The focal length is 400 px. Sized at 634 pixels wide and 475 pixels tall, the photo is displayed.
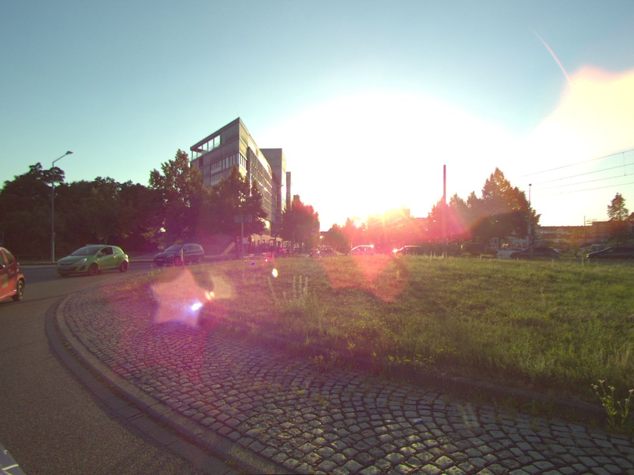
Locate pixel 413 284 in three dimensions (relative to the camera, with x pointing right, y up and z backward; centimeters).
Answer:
(261, -123, -1101)

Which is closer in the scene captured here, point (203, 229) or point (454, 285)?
point (454, 285)

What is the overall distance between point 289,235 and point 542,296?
7186 centimetres

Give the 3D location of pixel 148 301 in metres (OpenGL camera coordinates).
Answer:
(-3.99, -1.46, -9.10)

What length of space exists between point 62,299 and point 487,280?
39.0 feet

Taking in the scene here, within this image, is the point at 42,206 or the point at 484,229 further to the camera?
the point at 484,229

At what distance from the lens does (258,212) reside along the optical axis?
5598 centimetres

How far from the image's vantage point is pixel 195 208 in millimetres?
44643

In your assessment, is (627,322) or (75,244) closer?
(627,322)

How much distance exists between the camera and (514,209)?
6666 centimetres

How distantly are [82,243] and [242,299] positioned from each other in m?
74.6

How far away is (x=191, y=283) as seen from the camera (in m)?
12.1

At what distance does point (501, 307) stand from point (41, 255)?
2234 inches

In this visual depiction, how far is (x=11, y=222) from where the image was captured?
5384 cm

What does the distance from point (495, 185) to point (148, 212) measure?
56312 millimetres

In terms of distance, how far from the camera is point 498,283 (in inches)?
445

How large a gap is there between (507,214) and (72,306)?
68.9 m

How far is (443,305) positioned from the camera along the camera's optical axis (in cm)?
744

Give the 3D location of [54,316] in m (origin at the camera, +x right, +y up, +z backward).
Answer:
(-5.24, -1.53, -7.55)

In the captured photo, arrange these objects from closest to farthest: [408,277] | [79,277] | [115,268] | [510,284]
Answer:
1. [510,284]
2. [408,277]
3. [79,277]
4. [115,268]

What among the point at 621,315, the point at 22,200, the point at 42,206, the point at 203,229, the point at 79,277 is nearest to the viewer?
the point at 621,315

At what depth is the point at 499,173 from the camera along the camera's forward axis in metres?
70.9

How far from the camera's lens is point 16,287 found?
9.80 m
